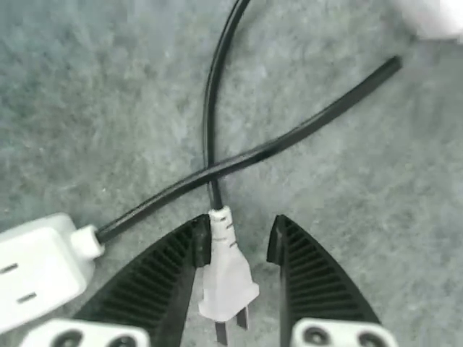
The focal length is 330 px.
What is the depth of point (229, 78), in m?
0.13
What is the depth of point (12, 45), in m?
0.12
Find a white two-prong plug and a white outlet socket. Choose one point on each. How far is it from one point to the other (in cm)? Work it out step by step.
White two-prong plug: at (226, 279), depth ~ 13.0 cm
White outlet socket: at (37, 270), depth ~ 11.7 cm
Gap in the image plane ~ 6.7 cm
Depth gap = 13.0 - 11.7 = 1.3 cm
Distance = sqrt(gap in the image plane**2 + depth gap**2) = sqrt(6.7**2 + 1.3**2) = 6.8 cm
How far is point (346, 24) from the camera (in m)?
0.13
